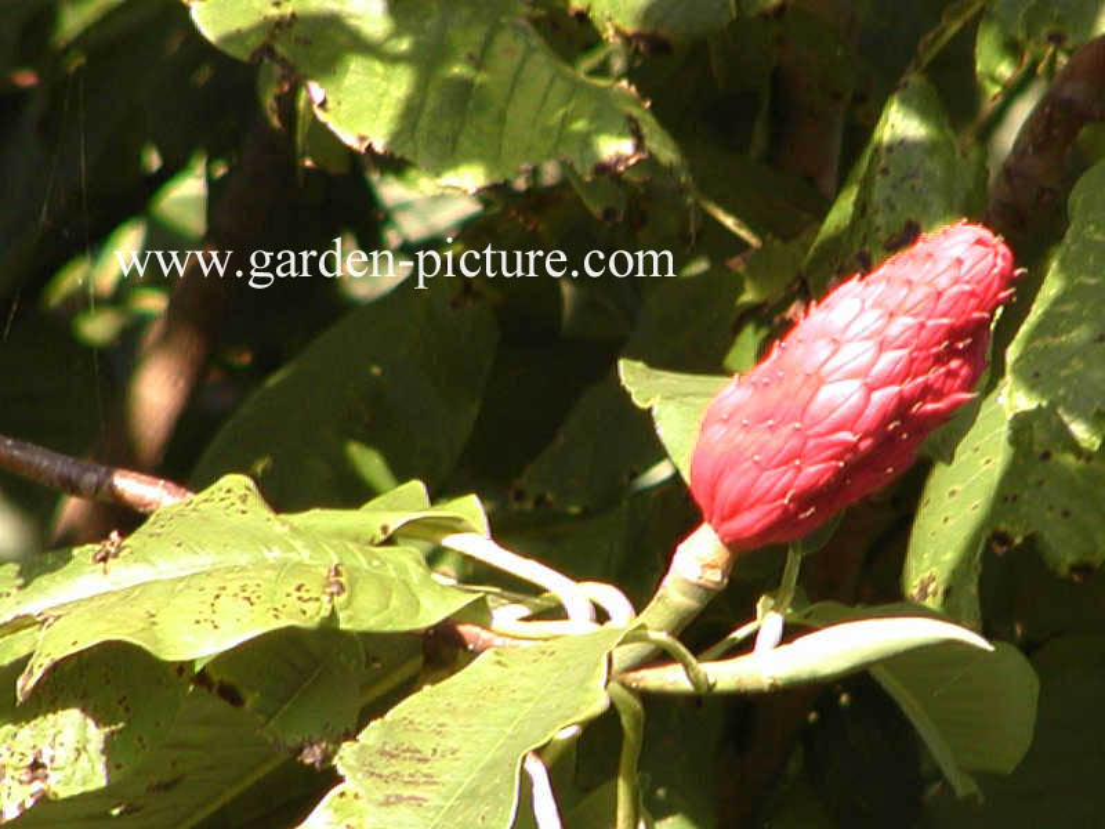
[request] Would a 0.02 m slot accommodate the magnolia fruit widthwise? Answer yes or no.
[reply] No
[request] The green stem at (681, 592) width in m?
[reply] 0.011
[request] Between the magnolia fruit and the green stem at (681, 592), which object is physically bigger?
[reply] magnolia fruit
